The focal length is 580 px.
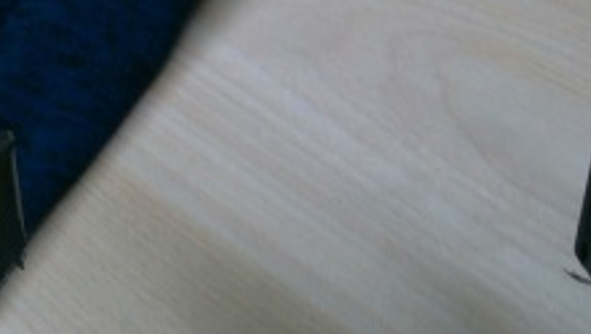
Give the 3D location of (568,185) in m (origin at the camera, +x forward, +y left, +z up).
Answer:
(0.136, -0.061, -0.004)

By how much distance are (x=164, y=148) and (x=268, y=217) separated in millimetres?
33

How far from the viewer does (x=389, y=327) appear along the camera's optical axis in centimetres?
12.8

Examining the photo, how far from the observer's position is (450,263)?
13.1 cm

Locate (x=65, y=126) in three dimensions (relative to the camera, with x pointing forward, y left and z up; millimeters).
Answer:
(140, 57, 10)

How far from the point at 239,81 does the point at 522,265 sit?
79 millimetres

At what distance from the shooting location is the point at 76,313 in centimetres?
13.3

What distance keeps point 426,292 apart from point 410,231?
0.044 ft

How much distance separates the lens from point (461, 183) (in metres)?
0.14

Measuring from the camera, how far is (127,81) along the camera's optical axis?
14.5cm

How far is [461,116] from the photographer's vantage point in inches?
5.65

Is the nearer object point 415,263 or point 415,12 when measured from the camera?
point 415,263

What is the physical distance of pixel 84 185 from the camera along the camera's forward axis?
0.14 metres

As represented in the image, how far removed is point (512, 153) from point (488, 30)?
34mm

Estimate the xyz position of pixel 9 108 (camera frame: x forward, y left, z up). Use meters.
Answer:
(0.141, 0.072, 0.015)

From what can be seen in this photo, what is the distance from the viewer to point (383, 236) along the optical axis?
5.29 inches

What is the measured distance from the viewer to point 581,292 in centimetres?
12.7

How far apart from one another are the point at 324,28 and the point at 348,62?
0.01m

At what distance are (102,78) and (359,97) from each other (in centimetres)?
6.5

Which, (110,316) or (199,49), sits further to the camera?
(199,49)
